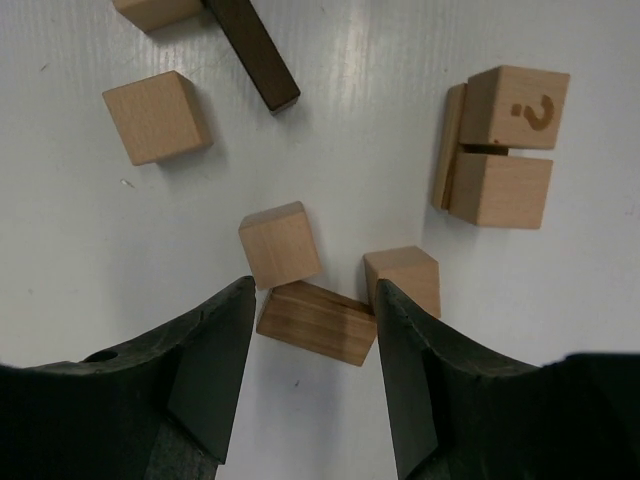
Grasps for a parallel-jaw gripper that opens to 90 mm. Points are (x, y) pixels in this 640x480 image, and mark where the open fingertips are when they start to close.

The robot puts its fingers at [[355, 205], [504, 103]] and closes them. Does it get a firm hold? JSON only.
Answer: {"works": false, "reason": "finger_hits_object"}

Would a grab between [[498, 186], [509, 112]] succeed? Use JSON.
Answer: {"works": false, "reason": "too_narrow"}

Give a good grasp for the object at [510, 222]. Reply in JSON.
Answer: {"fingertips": [[428, 145], [534, 153]]}

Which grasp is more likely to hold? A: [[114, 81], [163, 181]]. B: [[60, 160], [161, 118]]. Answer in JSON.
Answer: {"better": "A", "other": "finger_hits_object"}

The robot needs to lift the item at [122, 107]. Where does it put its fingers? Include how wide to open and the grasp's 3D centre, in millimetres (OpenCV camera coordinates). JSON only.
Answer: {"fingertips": [[112, 140], [226, 104]], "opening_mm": 53, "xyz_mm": [-70, -51, 174]}

